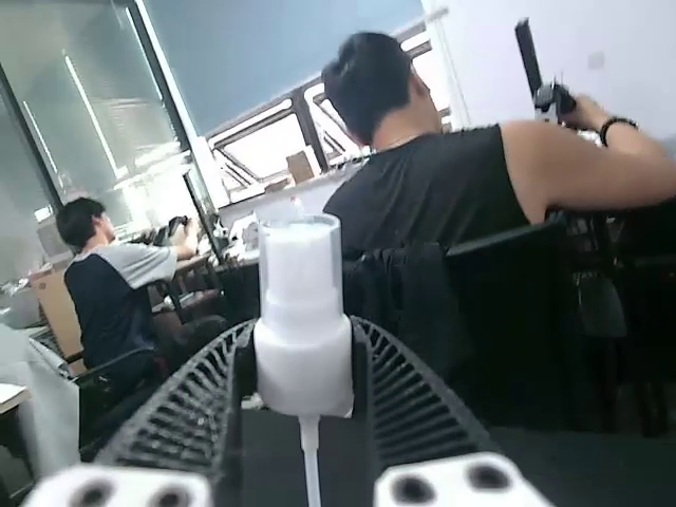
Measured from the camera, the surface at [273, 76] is 2.81 meters away.
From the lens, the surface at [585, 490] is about 0.38 meters away.
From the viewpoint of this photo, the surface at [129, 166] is 3.51 meters away.
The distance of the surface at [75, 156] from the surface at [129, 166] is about 0.35 meters.
